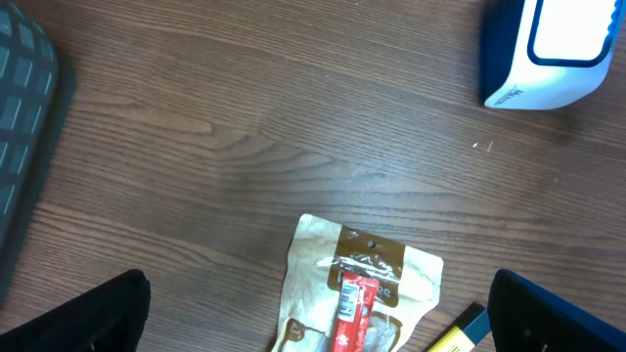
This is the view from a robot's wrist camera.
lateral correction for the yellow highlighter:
Right.
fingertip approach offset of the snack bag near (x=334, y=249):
18.1 cm.
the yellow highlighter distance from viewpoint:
31.2 cm.
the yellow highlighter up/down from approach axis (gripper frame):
20.5 cm down.
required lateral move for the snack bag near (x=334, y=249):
Right.
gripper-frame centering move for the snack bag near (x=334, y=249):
1.9 cm right, 13.1 cm down.
